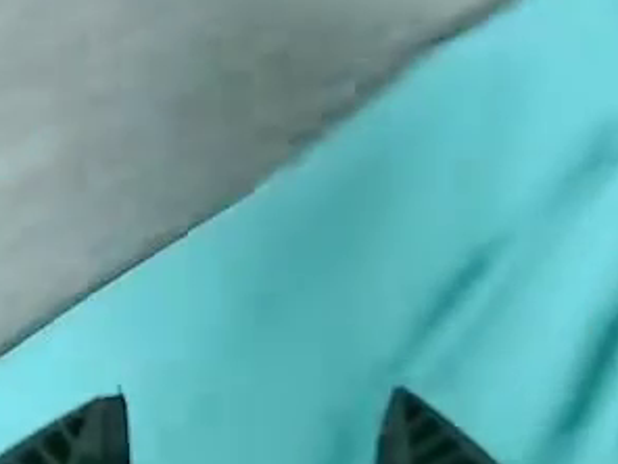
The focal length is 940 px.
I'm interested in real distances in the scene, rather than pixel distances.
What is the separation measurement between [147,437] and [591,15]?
0.14m

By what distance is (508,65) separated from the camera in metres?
0.22

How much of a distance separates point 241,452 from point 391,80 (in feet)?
0.31

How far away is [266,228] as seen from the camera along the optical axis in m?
0.22

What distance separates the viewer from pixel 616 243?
21.5 cm

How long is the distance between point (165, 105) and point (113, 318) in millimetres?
53

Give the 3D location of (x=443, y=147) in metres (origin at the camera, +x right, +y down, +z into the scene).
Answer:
(0.030, -0.019, 0.222)

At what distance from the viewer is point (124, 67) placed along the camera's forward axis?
226 mm

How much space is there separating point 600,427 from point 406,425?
10.8 cm

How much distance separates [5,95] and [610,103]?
0.14m

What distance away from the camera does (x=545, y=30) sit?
21.6 centimetres

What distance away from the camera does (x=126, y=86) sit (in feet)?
0.74

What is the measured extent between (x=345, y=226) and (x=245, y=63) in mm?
46

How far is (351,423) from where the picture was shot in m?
0.22

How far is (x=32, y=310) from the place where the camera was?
0.711 feet

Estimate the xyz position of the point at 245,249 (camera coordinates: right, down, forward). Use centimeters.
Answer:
(-1.5, 0.4, 22.2)

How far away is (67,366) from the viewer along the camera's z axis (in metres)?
0.21

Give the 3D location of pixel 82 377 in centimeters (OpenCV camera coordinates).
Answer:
(-5.3, 3.4, 21.5)
